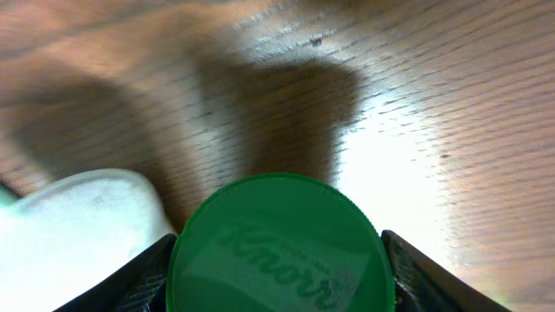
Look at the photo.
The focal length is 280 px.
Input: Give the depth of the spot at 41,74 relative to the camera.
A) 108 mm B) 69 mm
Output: A
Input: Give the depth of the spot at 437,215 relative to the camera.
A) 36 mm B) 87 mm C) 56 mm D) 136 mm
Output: D
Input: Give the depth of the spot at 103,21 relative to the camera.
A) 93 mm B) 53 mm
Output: A
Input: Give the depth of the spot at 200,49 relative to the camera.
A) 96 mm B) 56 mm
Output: A
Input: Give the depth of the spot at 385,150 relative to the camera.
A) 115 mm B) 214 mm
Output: A
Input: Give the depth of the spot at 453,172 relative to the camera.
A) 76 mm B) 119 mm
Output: B
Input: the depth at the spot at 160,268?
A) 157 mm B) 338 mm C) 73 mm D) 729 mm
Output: C
